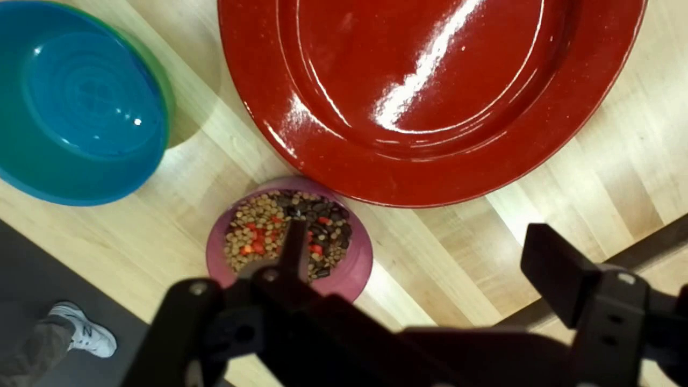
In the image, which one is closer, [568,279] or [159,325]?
[159,325]

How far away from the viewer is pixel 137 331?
0.356 meters

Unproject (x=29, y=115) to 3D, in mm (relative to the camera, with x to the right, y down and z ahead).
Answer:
(-204, -50, 256)

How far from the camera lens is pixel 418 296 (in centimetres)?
35.4

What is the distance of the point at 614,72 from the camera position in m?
0.247

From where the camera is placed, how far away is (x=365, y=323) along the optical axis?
0.087m

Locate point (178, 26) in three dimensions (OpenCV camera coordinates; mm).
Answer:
(-106, -107, 252)

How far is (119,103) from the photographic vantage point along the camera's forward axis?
10.15 inches

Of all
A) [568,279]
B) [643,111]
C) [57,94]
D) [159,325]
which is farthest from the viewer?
[643,111]

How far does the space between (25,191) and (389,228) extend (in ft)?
0.808

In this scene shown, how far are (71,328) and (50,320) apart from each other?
0.74 inches

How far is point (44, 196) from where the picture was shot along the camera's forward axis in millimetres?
243

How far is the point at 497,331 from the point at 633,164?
0.941ft

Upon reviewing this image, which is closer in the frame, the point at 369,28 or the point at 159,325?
the point at 159,325

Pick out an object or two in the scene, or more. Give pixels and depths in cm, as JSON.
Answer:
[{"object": "red plate", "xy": [456, 91], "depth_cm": 27.5}, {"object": "green bowl", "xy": [80, 112], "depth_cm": 26.0}]

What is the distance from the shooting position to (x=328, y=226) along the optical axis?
305 mm

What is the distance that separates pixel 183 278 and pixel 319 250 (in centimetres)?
12.7

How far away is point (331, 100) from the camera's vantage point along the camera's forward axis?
27.0 cm
